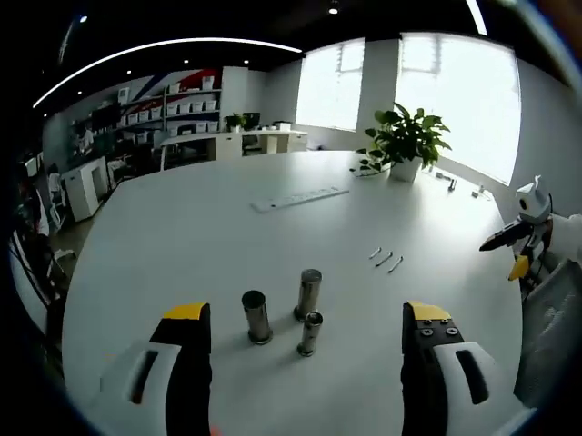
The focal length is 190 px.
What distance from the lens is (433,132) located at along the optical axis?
64.3 cm

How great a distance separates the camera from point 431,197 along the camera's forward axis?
635 millimetres

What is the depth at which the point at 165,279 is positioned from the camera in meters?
0.211

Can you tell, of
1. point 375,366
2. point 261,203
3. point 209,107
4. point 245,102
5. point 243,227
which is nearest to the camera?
point 375,366

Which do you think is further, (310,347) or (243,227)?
(243,227)

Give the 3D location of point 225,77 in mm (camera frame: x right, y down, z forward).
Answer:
(-2078, -3878, 3780)

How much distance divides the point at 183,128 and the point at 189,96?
0.917m

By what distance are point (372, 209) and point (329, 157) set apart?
664mm

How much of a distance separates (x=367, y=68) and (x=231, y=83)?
3.721 m

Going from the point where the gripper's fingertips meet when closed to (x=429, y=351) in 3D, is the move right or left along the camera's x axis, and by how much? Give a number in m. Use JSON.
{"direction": "right", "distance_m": 0.051}

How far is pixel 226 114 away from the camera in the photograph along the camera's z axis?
429.5 centimetres

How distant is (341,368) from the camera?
14.4cm

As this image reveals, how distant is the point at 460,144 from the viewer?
156.3cm

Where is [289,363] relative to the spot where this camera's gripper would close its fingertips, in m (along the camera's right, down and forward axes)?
(-0.017, 0.076, 0.031)

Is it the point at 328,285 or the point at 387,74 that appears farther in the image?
the point at 387,74

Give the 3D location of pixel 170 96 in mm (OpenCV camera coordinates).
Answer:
(-3275, -3091, 3128)

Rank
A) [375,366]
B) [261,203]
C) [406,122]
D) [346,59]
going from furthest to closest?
[346,59]
[406,122]
[261,203]
[375,366]

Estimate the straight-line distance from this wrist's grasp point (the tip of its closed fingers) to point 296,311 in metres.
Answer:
0.092

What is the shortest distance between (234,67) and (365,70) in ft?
12.287

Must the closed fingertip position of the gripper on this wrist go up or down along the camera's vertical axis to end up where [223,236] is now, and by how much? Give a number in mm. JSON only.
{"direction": "up", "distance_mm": 33}

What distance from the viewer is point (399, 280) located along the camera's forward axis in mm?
255

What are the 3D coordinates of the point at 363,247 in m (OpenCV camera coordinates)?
(0.104, 0.044, 0.323)

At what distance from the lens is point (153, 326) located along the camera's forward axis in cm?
14.5

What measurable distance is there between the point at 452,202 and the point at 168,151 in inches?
185.49

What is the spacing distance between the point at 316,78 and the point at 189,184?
383.5 centimetres

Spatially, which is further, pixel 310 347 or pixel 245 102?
pixel 245 102

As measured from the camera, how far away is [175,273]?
0.735ft
